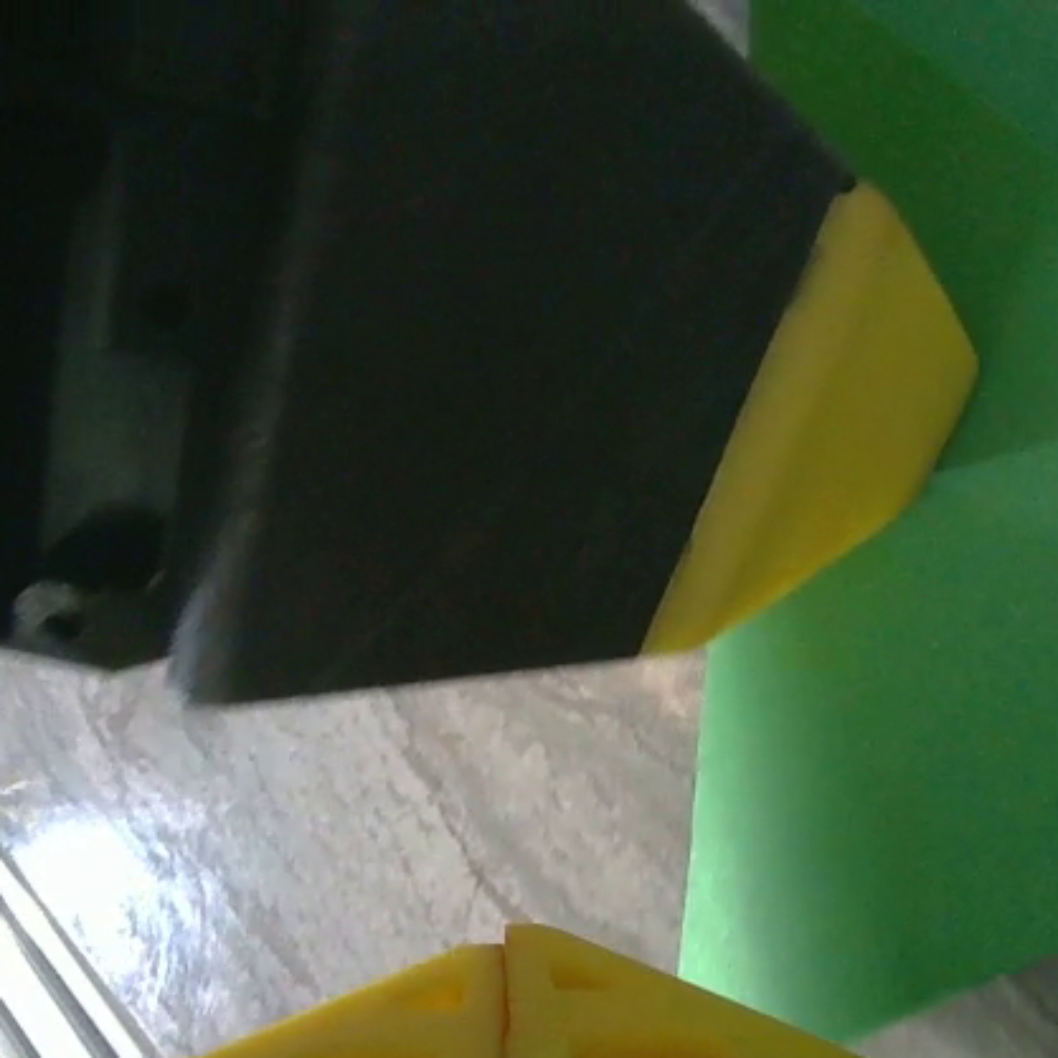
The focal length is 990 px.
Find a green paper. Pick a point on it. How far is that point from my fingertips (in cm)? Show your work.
Where the fingertips would meet: pixel (506, 985), depth: about 9.3 cm
Green paper: pixel (1013, 729), depth: about 9.3 cm
Ahead = object depth - fingertip depth = 9.3 - 9.3 = 0.0 cm
Right of the fingertips: about 4.8 cm
Down from the fingertips: about -2.4 cm
Straight-line distance = sqrt(ahead^2 + right^2 + down^2) = sqrt(0.0^2 + 4.8^2 + (-2.4)^2) = 5.4 cm
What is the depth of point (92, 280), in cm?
6.1
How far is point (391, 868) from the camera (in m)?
0.151
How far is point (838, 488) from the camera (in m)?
0.078
